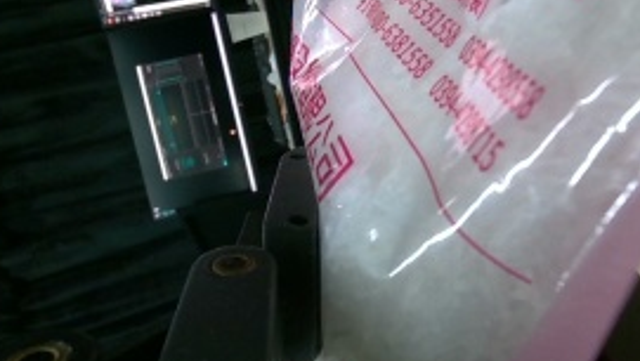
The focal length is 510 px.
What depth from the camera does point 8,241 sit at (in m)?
2.220

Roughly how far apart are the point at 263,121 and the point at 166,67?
358 mm

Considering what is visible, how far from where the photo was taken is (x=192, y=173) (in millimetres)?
1776

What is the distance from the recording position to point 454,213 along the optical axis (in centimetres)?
7.0

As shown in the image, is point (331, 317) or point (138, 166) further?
point (138, 166)

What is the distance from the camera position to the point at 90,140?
2.155 m

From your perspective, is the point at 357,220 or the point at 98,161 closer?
the point at 357,220

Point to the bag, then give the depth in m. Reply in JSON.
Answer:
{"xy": [478, 142], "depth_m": 0.070}

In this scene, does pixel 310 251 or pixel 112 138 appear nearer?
pixel 310 251

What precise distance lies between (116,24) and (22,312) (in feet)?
4.543

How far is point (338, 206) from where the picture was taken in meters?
0.090

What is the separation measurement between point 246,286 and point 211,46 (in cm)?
171.3

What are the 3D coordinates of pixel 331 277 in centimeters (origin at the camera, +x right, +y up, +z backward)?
(0.2, -1.6, -8.6)

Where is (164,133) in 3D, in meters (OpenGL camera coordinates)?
(-0.516, 0.157, -1.750)

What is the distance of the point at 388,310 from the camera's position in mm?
76

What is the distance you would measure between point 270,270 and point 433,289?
2.4cm

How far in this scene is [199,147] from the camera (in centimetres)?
175.6

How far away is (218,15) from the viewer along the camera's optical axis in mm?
1651
